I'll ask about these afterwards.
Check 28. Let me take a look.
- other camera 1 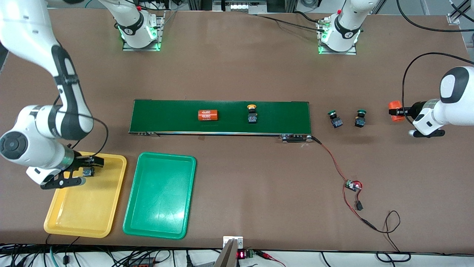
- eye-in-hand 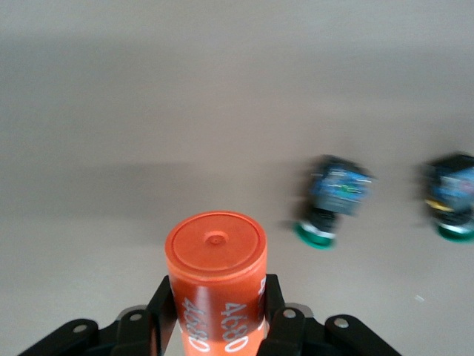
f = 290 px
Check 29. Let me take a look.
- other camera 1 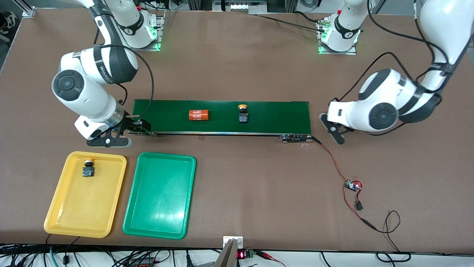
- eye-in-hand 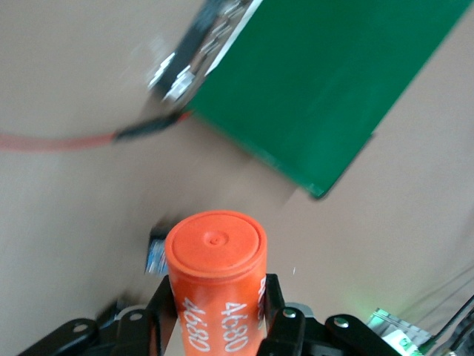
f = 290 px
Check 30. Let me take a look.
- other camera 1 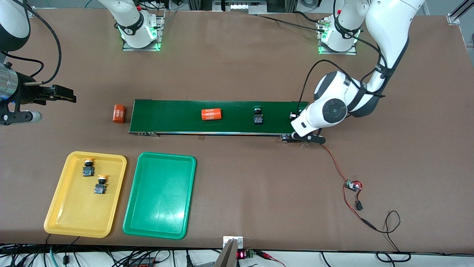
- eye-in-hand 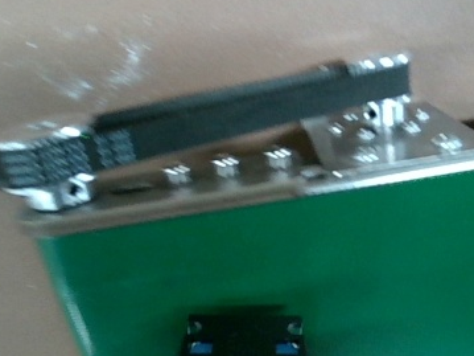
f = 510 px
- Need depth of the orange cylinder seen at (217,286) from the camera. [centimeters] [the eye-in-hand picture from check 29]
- 11.2 centimetres.
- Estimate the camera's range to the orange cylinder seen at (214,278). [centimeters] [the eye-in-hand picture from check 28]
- Roughly 11.0 centimetres from the viewpoint.
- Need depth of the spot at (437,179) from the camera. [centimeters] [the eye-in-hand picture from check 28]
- The camera is 24.9 centimetres from the spot at (437,179).
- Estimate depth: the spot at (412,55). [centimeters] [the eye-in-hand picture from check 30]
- Approximately 19.4 centimetres.
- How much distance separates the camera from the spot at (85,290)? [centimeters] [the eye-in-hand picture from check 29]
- That's 30.4 centimetres.
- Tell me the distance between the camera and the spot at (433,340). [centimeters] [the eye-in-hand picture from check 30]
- About 15.7 centimetres from the camera.
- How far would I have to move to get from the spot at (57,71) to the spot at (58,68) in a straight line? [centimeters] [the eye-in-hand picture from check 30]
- Roughly 0.1 centimetres.
